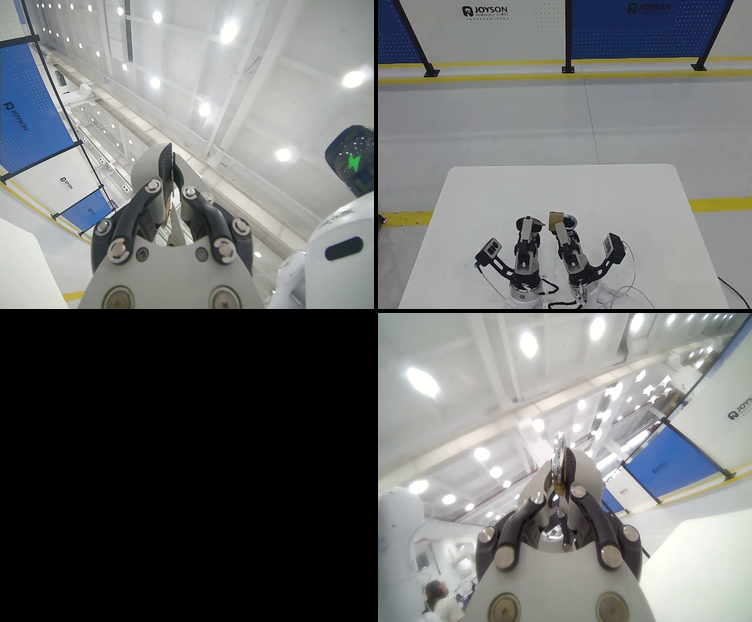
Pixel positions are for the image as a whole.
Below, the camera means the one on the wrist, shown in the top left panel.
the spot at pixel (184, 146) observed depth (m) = 5.463
